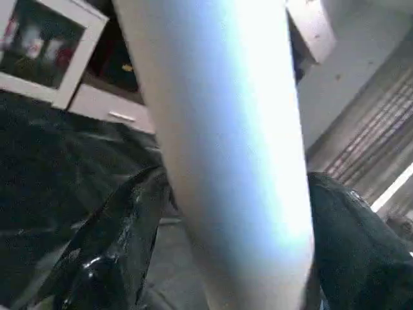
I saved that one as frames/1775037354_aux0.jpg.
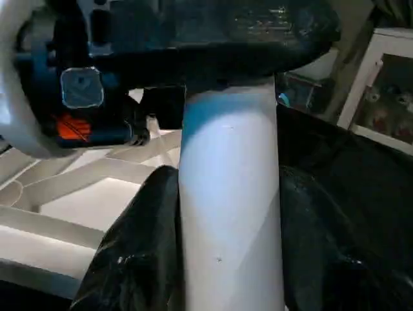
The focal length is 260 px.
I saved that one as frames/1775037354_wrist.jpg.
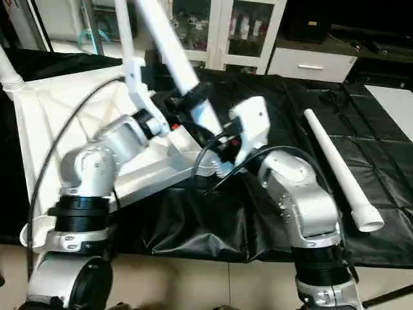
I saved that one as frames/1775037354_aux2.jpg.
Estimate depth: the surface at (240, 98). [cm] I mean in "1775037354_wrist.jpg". roughly 8.8 cm
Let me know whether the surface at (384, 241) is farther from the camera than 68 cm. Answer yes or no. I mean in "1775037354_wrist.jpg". no
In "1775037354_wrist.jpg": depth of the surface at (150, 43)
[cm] roughly 7.7 cm
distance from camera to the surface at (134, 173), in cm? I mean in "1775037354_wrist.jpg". roughly 32.8 cm
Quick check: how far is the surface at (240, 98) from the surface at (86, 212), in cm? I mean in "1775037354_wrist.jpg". roughly 24.3 cm
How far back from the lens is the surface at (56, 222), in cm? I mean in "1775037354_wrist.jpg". roughly 23.3 cm
